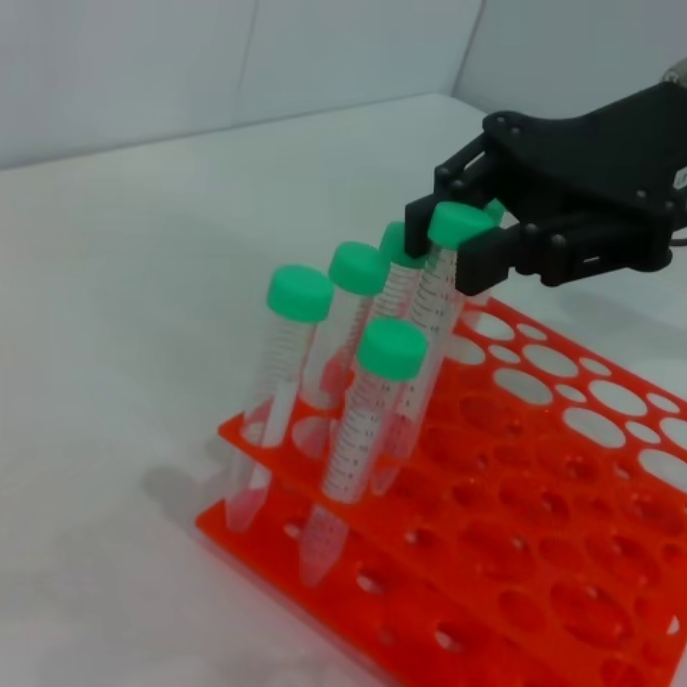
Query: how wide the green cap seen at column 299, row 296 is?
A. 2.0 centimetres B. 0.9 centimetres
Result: A
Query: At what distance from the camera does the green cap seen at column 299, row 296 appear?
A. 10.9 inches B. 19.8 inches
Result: A
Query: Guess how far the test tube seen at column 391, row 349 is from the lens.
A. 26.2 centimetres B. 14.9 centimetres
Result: A
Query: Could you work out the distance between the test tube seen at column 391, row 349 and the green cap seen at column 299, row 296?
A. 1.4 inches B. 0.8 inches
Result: A
